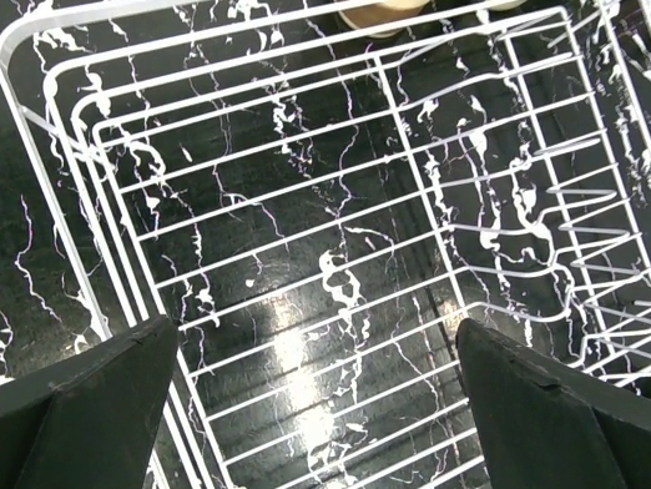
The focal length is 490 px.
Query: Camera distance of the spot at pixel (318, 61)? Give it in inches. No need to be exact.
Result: The camera is 14 in from the spot at pixel (318, 61).
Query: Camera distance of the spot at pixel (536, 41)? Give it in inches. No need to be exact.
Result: The camera is 16 in from the spot at pixel (536, 41).
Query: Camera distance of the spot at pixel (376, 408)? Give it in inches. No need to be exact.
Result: The camera is 13 in from the spot at pixel (376, 408).
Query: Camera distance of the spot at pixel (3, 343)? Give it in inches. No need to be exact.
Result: The camera is 11 in from the spot at pixel (3, 343).
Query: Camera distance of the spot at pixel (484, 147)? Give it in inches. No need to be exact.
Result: The camera is 15 in from the spot at pixel (484, 147).
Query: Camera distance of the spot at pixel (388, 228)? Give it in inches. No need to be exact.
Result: The camera is 14 in from the spot at pixel (388, 228).
